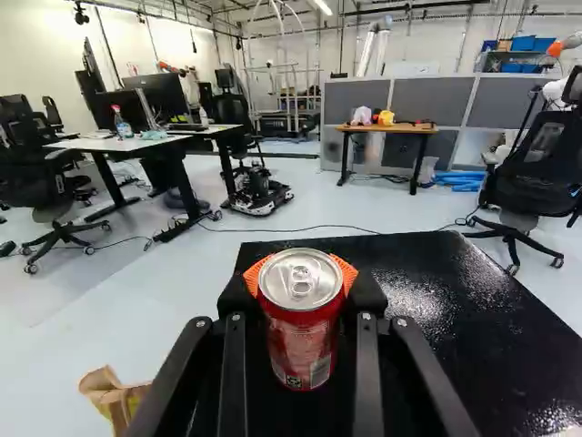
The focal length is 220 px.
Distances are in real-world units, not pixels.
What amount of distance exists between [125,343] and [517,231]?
102.32 inches

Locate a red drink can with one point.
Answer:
(300, 338)

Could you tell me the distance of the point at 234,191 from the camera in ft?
8.05

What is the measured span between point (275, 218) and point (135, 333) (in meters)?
1.36

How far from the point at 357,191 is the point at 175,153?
6.447 feet

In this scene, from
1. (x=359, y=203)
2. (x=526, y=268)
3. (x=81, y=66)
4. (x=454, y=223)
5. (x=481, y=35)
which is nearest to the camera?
(x=526, y=268)

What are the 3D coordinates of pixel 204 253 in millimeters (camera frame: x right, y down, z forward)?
(-756, 204, 1718)

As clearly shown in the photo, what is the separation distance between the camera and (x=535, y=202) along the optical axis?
135.7cm

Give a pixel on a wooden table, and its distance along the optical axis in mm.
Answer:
[386, 127], 2365 mm

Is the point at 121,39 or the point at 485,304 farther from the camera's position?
the point at 121,39

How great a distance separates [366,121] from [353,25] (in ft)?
16.94

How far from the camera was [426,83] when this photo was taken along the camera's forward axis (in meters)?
2.46

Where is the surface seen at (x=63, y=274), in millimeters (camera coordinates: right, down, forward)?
(-1741, 343, 1550)

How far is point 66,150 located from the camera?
60.70 inches

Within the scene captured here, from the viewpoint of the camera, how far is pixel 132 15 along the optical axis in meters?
5.00

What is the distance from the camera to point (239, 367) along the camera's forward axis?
9.9 cm

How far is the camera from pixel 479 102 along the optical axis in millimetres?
2396

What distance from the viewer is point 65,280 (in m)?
1.49

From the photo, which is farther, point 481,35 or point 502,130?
point 481,35
